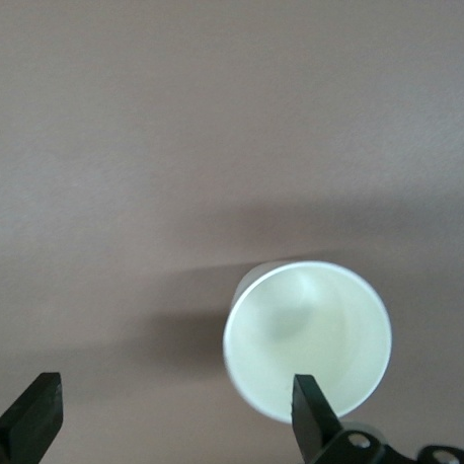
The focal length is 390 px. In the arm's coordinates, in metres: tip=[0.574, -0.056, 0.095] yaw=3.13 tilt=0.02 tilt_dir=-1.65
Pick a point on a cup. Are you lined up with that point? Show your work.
Cup: at (305, 318)
Spot straight below the gripper: (186, 330)
Error right in the picture ≈ 0.080 m
Error up in the picture ≈ 0.007 m
Picture right, in the arm's axes = (cos(yaw), sin(yaw)) = (cos(3.13), sin(3.13)) = (-1.000, 0.012)
Picture up, in the arm's axes = (-sin(yaw), cos(yaw)) = (-0.012, -1.000)
Move = error right · picture right + error up · picture up = 0.080 · (-1.000, 0.012) + 0.007 · (-0.012, -1.000) = (-0.080, -0.006) m
New position = tip + move = (0.574, -0.056) + (-0.080, -0.006) = (0.494, -0.062) m
Length of the move = √((-0.080)² + (-0.006)²) = 0.080 m
Lined up (within 0.02 m)? 0.080 ≥ 0.02, so no
